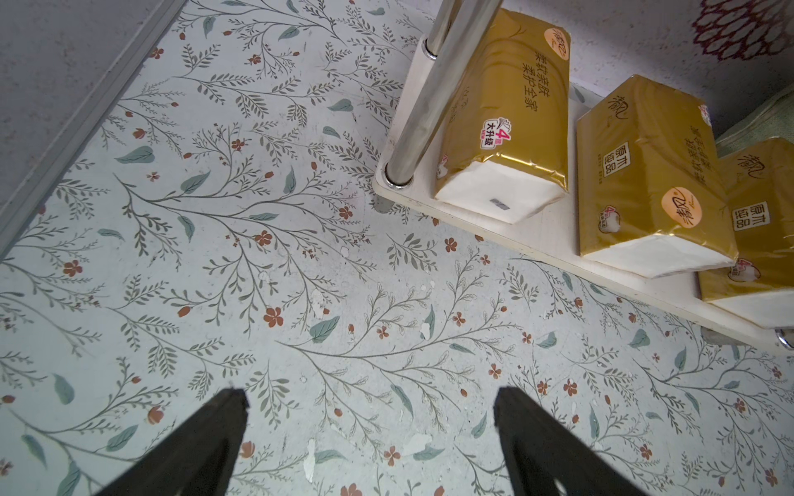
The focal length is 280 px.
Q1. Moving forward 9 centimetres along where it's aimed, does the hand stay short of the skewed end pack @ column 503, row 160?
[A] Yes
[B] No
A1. A

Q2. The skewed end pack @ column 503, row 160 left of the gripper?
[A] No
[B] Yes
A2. A

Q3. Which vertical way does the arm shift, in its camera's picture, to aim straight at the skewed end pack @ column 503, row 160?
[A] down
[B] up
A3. B

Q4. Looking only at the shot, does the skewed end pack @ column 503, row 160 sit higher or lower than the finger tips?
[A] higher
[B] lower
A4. A

